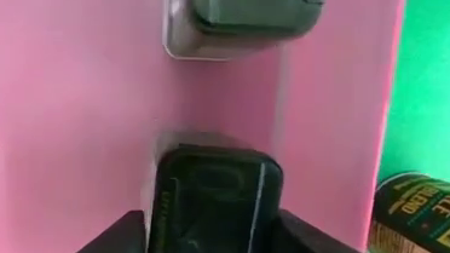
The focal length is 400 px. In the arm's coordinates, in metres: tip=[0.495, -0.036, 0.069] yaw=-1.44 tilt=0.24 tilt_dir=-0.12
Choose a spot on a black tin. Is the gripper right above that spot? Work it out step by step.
Black tin: pixel (246, 3)
Where the gripper would land: (215, 230)
Gap right in the image ≈ 0.004 m
Gap up in the image ≈ 0.057 m
Image right, in the arm's axes = (cos(yaw), sin(yaw)) = (cos(-1.44), sin(-1.44)) = (0.130, -0.991)
Image up, in the arm's axes = (-sin(yaw), cos(yaw)) = (0.991, 0.130)
Move = gap right × image right + gap up × image up = 0.004 × (0.130, -0.991) + 0.057 × (0.991, 0.130) = (0.057, 0.003) m
Target = tip + move = (0.495, -0.036) + (0.057, 0.003) = (0.552, -0.033) m
Length of the move = √(0.057² + 0.003²) = 0.057 m
Lined up (within 0.02 m)? 0.057 ≥ 0.02, so no
